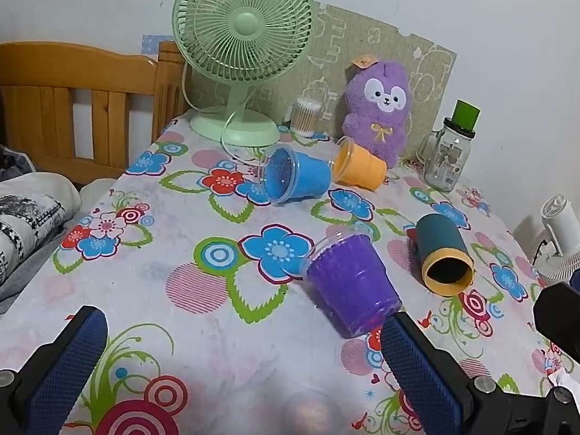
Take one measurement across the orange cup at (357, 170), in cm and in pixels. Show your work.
Actual span ≈ 6.3 cm
Endpoints: (351, 186), (367, 149)
Span in pixels = √((367 − 351)² + (186 − 149)²) = 40 px
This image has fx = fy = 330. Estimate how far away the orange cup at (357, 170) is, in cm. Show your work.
Distance = focal length × actual span / span in pixels = 330 × 6.3 / 40 = 52.0 cm
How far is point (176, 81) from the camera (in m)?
0.643
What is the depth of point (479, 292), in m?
0.343
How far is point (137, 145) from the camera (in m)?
0.771
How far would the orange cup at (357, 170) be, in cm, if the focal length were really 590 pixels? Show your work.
Distance = focal length × actual span / span in pixels = 590 × 6.3 / 40 = 92.9 cm
